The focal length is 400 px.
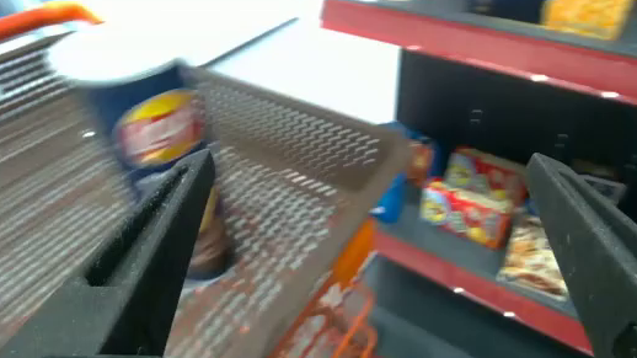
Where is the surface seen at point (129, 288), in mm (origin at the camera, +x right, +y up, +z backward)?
(-37, -21, -82)

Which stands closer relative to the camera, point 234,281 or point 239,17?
point 234,281

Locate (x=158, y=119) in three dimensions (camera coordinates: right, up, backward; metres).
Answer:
(-0.090, 0.033, -0.237)

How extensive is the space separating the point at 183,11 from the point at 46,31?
1.286 meters

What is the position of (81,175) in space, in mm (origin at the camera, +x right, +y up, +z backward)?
(-259, 4, -463)

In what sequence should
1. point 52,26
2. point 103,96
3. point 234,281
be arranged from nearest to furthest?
point 103,96 → point 234,281 → point 52,26

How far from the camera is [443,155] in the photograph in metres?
0.797

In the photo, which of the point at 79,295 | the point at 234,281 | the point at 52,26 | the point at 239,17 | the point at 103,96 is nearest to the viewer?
the point at 79,295

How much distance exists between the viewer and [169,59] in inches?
9.02

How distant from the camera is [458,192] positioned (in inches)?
28.35

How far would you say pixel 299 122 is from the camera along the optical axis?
17.18 inches

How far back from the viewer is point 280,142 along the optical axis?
45.8cm

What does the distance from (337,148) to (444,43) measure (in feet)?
0.636

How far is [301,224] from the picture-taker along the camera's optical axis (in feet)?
1.325

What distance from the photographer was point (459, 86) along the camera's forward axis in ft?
2.392

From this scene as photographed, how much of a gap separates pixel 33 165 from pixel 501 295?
70.1cm

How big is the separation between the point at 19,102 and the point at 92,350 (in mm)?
602

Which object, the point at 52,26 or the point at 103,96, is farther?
the point at 52,26

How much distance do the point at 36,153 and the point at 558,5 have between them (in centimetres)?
60.8

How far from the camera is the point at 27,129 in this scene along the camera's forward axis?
20.47 inches

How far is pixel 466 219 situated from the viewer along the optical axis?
72.8cm

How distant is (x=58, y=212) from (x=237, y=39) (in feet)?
5.929

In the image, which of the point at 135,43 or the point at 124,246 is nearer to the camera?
the point at 124,246
